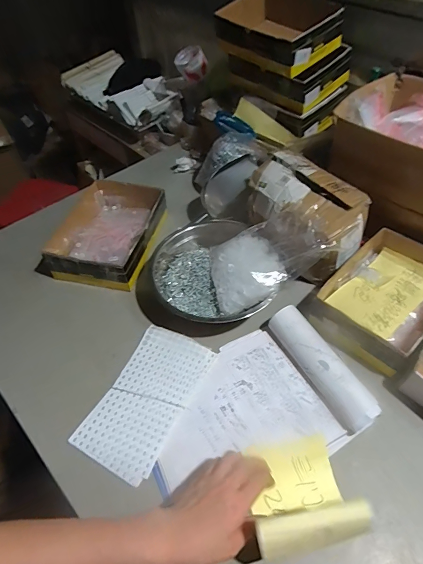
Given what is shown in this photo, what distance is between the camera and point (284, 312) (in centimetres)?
60.3

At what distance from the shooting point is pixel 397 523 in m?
0.45

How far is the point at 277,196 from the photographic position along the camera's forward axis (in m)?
0.64

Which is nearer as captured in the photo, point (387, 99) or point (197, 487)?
point (197, 487)

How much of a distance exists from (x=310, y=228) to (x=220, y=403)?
0.33 m

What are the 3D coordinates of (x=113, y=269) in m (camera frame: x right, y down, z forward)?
(-0.184, -0.022, 0.673)

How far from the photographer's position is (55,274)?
74.3cm

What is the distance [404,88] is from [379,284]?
438mm

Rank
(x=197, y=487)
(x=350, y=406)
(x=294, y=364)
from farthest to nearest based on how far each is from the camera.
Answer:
(x=294, y=364)
(x=350, y=406)
(x=197, y=487)

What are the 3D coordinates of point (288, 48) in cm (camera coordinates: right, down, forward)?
(15.6, -46.9, 72.1)

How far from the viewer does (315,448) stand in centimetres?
49.1

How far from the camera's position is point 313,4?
0.84m

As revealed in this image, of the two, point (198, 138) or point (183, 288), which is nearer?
point (183, 288)

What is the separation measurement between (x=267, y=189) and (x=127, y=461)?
506 millimetres

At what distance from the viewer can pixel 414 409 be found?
1.755 ft

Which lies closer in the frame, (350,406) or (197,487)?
(197,487)

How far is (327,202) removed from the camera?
0.63 m

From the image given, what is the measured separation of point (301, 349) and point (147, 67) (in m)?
1.17

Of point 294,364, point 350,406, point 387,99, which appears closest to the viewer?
point 350,406

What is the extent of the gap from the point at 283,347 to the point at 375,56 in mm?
670

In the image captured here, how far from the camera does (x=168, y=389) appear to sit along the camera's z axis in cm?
56.8

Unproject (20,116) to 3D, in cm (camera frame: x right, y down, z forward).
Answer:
(-122.6, -106.3, 236.2)

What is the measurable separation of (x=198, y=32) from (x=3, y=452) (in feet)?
4.26
